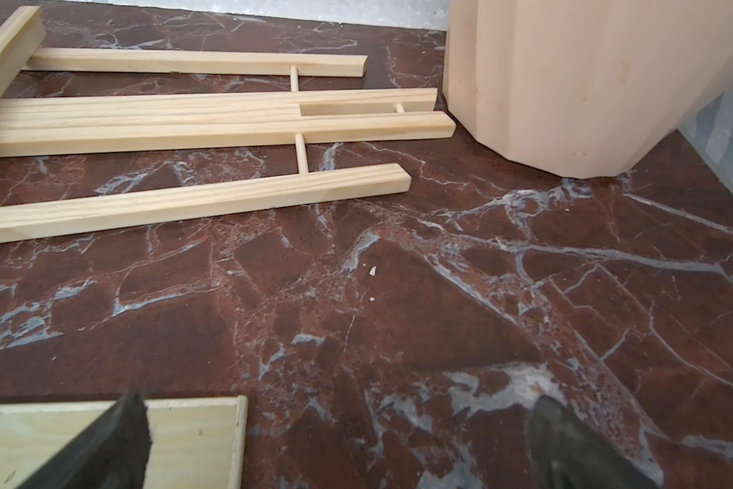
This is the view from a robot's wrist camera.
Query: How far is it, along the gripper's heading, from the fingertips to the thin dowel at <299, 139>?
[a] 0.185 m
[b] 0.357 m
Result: [a] 0.185 m
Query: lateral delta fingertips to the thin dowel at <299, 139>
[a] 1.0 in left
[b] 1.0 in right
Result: [a] 1.0 in left
